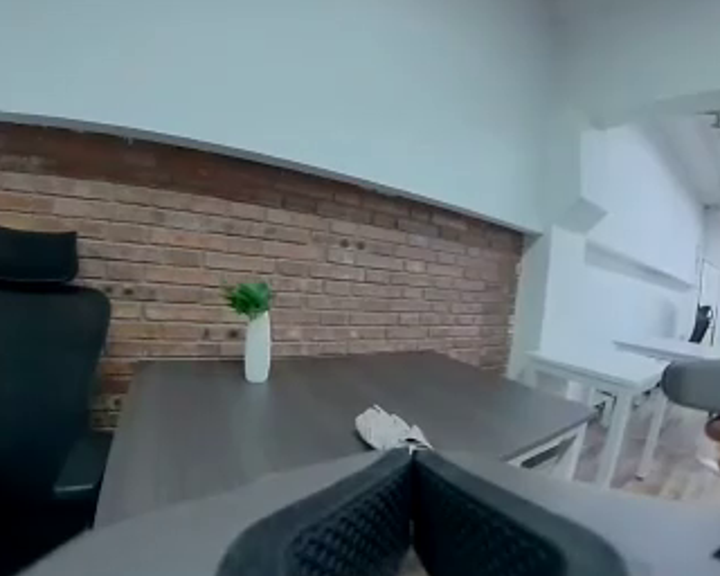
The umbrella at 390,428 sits 24.5 inches from the camera.
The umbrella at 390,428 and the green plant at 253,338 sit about 20.2 inches from each other.
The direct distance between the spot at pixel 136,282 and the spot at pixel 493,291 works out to 64.6 inches.
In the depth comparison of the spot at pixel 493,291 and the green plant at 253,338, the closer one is the green plant at 253,338.
